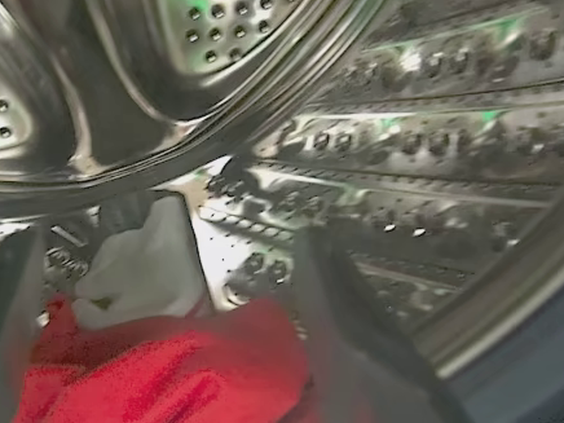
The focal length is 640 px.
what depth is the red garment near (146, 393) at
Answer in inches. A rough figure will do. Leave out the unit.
8

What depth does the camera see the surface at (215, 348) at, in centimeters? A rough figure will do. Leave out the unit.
22

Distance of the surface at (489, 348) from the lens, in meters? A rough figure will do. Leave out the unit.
0.19

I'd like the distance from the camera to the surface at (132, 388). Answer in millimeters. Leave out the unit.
213

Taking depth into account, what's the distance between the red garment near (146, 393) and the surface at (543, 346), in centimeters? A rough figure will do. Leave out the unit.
12

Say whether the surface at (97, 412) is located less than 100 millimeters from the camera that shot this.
No.

